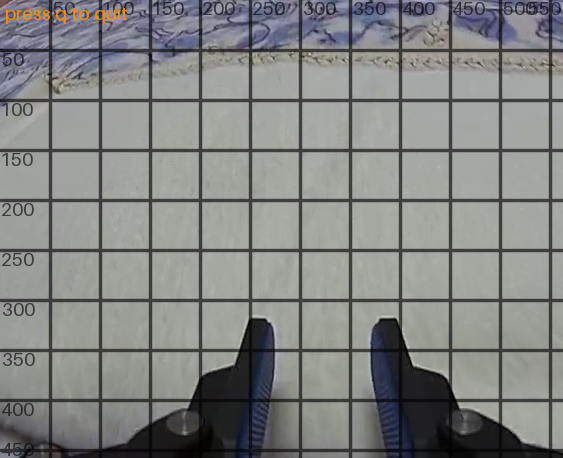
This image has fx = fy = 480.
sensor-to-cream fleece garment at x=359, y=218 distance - 21.4cm
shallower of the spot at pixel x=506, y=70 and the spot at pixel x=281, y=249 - the spot at pixel x=281, y=249
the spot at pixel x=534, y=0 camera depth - 40.6cm
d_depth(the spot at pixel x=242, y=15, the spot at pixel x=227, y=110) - 17.7cm
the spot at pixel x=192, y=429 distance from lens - 7.9cm
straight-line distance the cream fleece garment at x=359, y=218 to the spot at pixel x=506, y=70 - 18.1cm
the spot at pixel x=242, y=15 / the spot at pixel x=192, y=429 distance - 47.4cm
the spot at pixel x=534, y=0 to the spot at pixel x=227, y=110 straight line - 36.1cm
